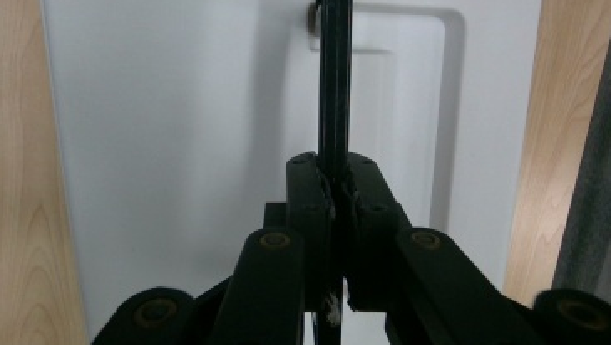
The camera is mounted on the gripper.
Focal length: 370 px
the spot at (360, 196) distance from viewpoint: 0.08 meters.
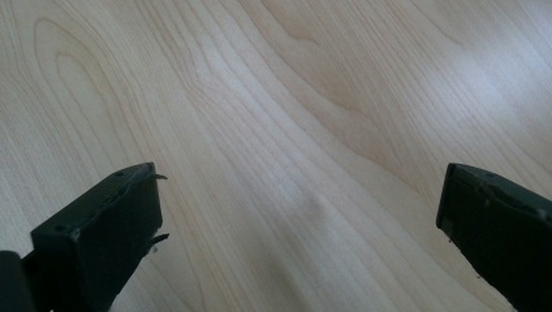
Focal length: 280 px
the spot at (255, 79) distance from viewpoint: 0.16 meters.
